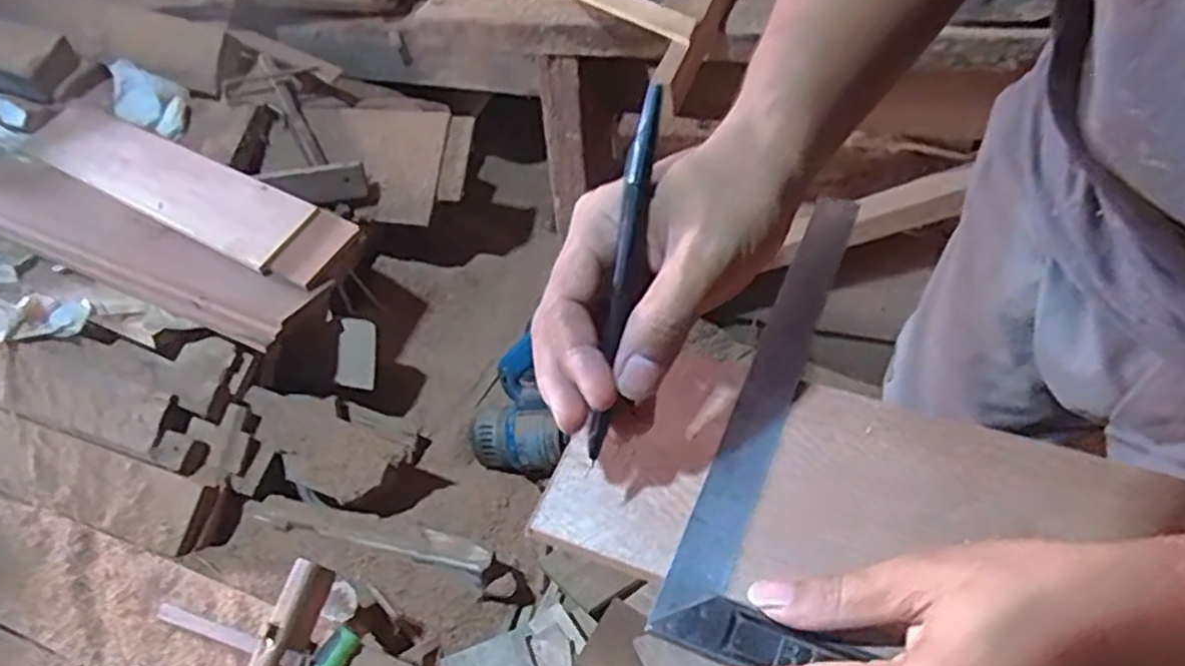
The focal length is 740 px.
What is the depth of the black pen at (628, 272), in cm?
30.7
